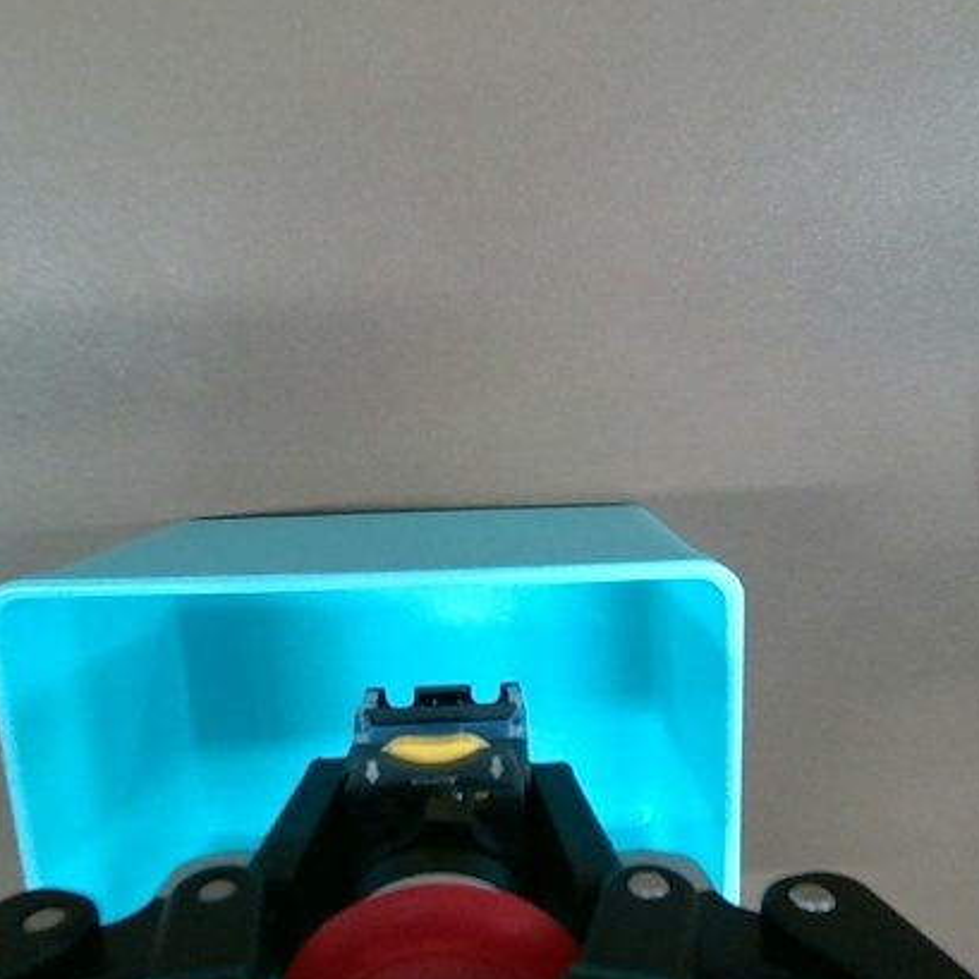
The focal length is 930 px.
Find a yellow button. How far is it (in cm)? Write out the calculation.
Location: (412, 748)
Edges: (384, 749), (487, 749)
Size in the image = 487 - 384 = 103 px
Actual size ≈ 1.6 cm
Depth = focal length * actual size / size in the image = 930 * 1.6 / 103 = 14.4 cm
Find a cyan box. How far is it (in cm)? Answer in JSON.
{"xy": [173, 676], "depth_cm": 24.6}
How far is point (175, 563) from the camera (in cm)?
18.7
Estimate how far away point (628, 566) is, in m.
0.170
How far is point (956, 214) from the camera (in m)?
0.224
